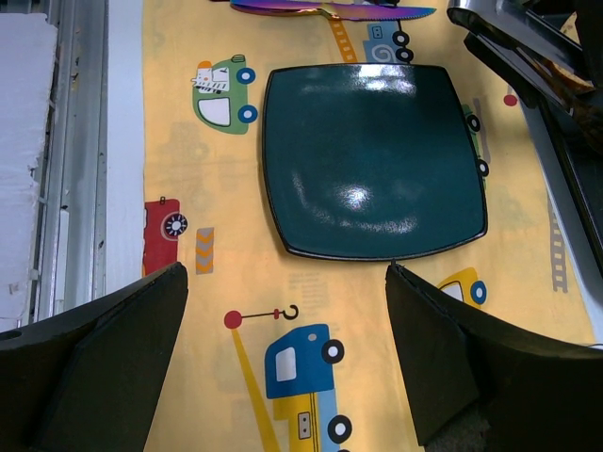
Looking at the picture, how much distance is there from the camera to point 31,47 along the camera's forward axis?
34.0 cm

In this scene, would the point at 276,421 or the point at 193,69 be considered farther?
the point at 193,69

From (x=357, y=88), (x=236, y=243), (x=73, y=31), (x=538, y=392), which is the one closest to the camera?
(x=538, y=392)

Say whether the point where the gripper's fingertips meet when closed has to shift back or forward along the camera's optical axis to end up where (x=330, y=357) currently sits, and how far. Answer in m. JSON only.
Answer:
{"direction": "forward", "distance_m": 0.133}

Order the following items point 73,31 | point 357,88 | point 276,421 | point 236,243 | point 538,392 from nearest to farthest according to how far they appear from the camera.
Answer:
point 538,392, point 276,421, point 236,243, point 357,88, point 73,31

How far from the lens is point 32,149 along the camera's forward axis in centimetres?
31.0

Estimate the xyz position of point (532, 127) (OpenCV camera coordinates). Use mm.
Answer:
(228, -103, 360)

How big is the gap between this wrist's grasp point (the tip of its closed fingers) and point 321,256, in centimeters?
14.0

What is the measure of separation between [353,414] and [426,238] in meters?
0.146

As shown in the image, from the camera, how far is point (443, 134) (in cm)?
32.7

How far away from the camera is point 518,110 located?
0.365 meters

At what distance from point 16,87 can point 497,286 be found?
456mm

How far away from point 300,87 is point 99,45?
0.666 feet

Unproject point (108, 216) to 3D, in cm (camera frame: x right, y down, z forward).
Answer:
(-16.0, -1.3, 30.3)

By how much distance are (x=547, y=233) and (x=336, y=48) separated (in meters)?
0.266

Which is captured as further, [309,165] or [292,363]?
[309,165]

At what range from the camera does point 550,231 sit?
12.95 inches

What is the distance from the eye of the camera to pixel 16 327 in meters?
0.269

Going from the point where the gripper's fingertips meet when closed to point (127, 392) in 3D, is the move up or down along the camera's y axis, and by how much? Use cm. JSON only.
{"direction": "down", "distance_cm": 2.7}

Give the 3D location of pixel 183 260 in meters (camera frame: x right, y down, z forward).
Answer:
(-0.095, 0.023, 0.296)

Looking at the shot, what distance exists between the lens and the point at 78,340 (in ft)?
0.253

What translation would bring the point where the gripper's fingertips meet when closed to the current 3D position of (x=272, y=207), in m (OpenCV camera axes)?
(-0.017, -0.036, 0.146)

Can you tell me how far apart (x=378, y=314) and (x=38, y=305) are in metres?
0.264

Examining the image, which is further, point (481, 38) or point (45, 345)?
point (481, 38)

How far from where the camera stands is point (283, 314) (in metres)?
0.289

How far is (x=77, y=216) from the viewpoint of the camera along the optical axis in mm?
304

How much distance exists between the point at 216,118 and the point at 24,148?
0.163 meters
